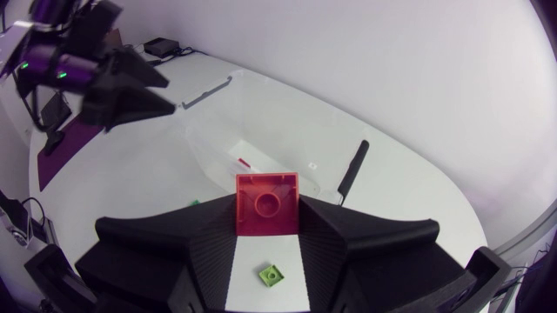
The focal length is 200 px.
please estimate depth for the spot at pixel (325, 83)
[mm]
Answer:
About 611 mm.
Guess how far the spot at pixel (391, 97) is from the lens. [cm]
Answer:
About 49.7 cm.
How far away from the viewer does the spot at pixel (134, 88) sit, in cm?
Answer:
About 14.4 cm.
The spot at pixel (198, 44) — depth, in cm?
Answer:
About 84.0 cm.
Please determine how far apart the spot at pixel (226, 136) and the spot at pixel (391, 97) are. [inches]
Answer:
About 18.8 in.
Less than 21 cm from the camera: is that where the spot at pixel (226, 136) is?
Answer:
No.
